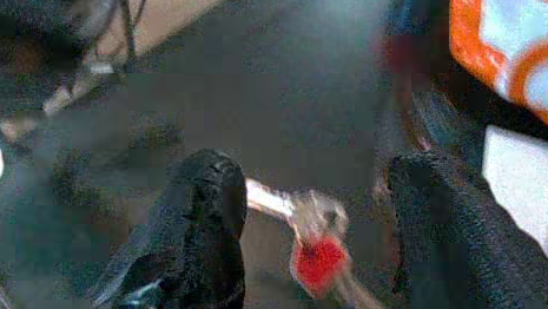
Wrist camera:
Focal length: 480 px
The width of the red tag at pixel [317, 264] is 2.1 cm.
